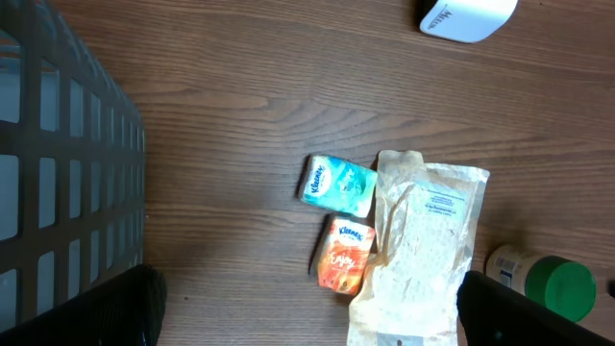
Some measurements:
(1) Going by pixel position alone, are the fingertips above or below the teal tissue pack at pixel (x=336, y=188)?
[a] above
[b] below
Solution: b
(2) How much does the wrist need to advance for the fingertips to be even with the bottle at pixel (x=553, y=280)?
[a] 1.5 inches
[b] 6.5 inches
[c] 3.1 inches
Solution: b
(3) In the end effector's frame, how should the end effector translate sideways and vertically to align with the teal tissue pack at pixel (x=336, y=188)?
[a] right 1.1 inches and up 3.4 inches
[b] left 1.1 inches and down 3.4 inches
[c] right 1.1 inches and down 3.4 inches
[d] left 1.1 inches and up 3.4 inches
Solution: c
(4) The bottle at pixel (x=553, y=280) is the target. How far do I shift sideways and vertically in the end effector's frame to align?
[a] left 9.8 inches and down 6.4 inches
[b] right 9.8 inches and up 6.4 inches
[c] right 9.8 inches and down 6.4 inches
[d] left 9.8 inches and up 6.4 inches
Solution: c
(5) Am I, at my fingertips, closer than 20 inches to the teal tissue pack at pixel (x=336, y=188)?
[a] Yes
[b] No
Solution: a
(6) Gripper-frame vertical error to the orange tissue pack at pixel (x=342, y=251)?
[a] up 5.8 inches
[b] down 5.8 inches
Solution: b
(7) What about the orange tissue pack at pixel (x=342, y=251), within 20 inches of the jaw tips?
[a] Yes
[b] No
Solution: a
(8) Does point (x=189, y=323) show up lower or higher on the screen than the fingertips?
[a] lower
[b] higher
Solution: a
